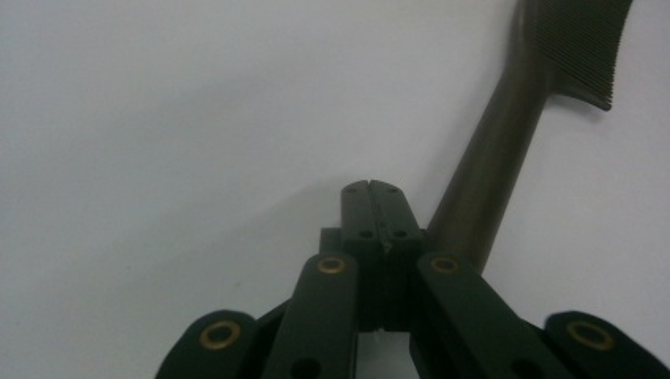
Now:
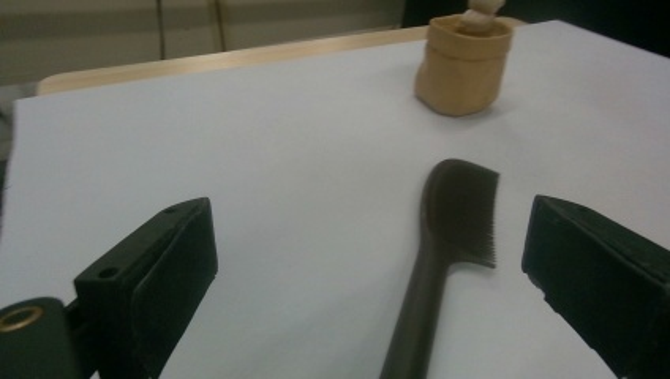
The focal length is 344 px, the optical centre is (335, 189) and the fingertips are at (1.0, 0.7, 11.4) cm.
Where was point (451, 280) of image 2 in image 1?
[544, 118]
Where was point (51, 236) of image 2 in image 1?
out of view
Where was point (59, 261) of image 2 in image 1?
out of view
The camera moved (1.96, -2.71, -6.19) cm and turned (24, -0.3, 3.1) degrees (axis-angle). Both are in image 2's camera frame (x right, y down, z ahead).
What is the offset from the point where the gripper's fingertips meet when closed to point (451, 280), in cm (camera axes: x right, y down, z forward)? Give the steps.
Match in image 1: (544, 118)
Lens distortion: small
Corrected for the turn = (544, 118) rotated by (-24, 0.3, -3.1) degrees = (545, 253)
Disparity in x = 545 - 451 = 94 px
Pixels from centre = 545 - 335 = 210 px
Depth = (focal length * move right - pixels from centre * move ahead) / disparity = (344 * 1.96 - 210 * (-6.19)) / 94 = (674.24 - (-1299.9)) / 94 = 1974.14 / 94 = 21.0 cm
Right of the camera = (x - centre x) * depth / focal length = (451 - 335) * 21.0 / 344 = 7.1 cm
Down from the camera = (y - centre y) * depth / focal length = (280 - 189) * 21.0 / 344 = 5.6 cm
From the fingertips = (right, down, depth) - fingertips = (7.1, 5.6, 21.0) - (1.0, 0.7, 11.4) = (6.1, 4.9, 9.6) cm
Is that point where the fingertips would close? no
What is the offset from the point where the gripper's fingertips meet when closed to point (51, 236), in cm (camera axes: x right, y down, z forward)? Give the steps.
Match in image 1: out of view, so can't triangulate
Estimated depth ≈ 20.3 cm
Right of the camera ≈ -17.0 cm
Down from the camera ≈ 2.8 cm
From the fingertips = (right, down, depth) - fingertips = (-17.0, 2.8, 20.3) - (1.0, 0.7, 11.4) = (-18.0, 2.1, 8.9) cm
Is that point where the fingertips would close? no
